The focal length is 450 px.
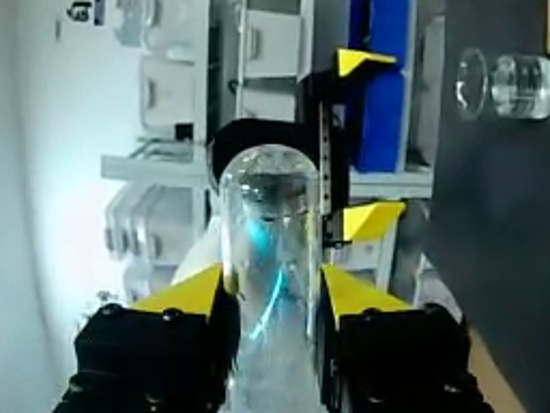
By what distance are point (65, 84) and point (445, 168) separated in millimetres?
2294

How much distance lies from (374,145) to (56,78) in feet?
5.887

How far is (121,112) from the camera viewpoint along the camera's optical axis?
236.3 centimetres

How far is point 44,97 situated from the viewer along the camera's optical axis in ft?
7.728

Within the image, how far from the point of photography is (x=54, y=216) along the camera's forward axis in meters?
2.616

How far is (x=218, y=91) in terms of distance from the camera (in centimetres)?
218.1

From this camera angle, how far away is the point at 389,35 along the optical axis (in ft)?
5.301

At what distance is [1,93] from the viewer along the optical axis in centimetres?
220.1

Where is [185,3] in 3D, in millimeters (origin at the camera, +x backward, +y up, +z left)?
(-1691, 816, 370)

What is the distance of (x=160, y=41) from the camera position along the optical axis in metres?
1.759

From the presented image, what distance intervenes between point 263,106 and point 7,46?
64.21 inches

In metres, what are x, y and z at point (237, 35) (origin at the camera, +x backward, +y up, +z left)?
(-2.072, 0.818, 0.184)

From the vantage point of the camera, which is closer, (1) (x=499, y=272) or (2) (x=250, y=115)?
(1) (x=499, y=272)

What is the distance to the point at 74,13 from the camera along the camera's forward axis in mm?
2181

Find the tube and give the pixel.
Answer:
[271,401]

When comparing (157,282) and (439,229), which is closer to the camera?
(439,229)

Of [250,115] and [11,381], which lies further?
[11,381]

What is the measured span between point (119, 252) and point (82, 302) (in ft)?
3.389
